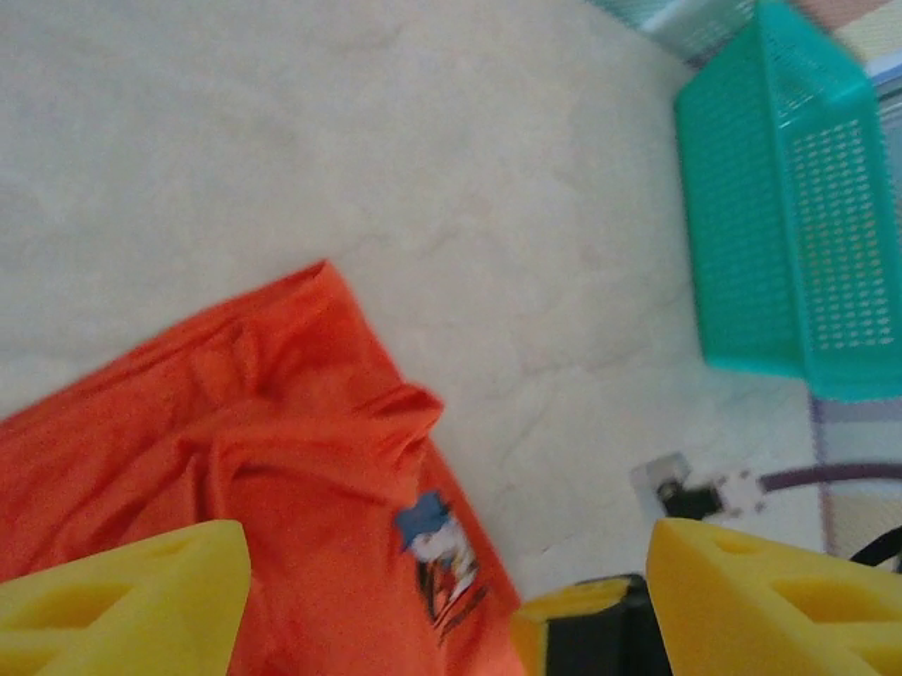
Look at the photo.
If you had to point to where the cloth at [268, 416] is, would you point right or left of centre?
left
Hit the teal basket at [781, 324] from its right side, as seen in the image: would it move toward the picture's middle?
yes
